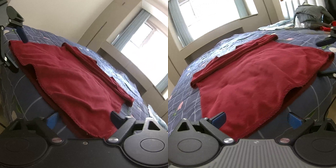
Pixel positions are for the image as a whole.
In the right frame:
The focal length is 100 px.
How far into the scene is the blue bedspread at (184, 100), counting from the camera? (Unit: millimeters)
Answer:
336 millimeters.
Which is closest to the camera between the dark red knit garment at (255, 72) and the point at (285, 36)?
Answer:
The dark red knit garment at (255, 72).
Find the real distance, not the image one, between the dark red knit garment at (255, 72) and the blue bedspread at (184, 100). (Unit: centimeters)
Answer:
32.7 centimeters.
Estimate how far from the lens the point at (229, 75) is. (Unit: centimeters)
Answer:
33.3 centimeters.
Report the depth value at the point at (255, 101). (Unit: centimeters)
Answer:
19.2 centimeters.
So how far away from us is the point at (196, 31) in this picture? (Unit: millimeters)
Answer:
1829 millimeters.
